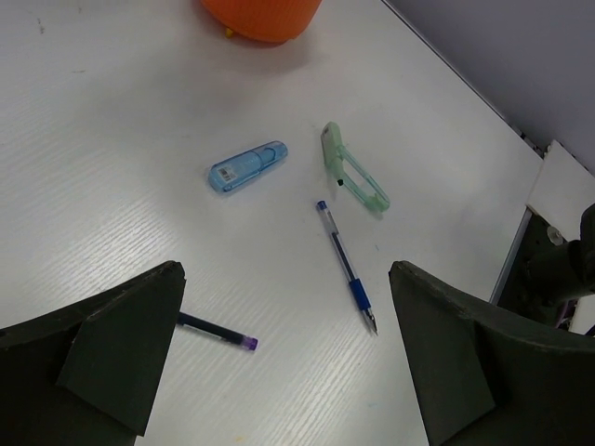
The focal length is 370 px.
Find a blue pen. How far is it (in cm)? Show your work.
Location: (356, 285)
Opposite edges: (320, 202), (376, 333)
Size in pixels = sqrt((376 - 320)^2 + (333 - 202)^2) = 142 px
Real size: about 13.6 cm
Depth = focal length * real size / size in pixels = 370 * 13.6 / 142 = 35.4 cm
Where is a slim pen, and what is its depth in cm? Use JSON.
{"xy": [236, 338], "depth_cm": 28.0}
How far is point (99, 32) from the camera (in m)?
0.343
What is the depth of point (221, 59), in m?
0.392
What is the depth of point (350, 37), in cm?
50.0
